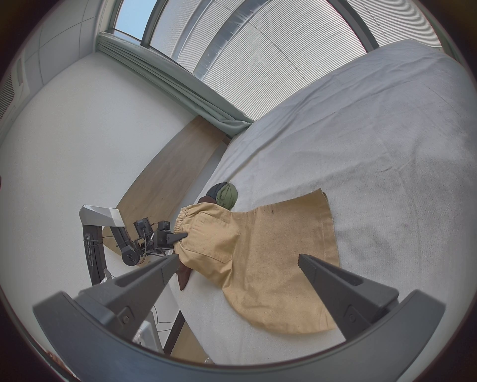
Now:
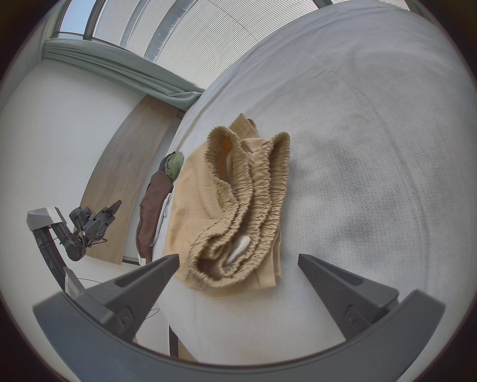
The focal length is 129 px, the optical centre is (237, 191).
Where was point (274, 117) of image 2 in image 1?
[346, 199]
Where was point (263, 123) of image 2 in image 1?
[336, 202]
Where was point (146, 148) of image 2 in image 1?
[192, 166]
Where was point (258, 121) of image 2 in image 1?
[331, 197]
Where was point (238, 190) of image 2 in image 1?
hidden
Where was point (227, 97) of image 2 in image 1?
[290, 148]
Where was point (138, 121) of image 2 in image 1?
[188, 139]
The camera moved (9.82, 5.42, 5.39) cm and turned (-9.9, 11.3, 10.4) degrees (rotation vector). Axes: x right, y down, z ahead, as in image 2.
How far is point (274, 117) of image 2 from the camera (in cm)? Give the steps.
Match in image 1: (346, 199)
Lens distortion: too large to triangulate
Depth ≈ 16.6 cm
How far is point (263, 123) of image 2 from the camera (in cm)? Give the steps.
Match in image 1: (336, 202)
Lens distortion: too large to triangulate
Depth ≈ 17.8 cm
